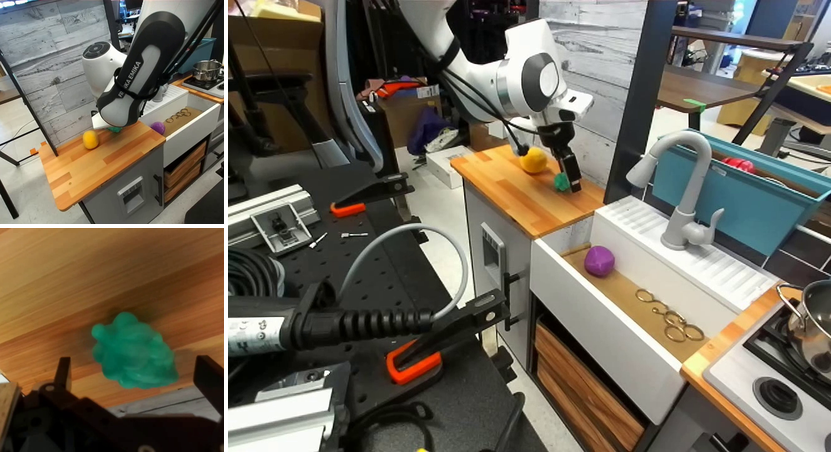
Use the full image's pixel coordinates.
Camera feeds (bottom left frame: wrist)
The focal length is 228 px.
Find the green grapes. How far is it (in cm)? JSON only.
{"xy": [135, 352], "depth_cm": 12.4}
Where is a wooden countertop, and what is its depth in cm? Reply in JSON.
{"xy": [43, 280], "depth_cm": 13.6}
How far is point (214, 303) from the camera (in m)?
0.144
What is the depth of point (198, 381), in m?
0.157
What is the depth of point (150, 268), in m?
0.130
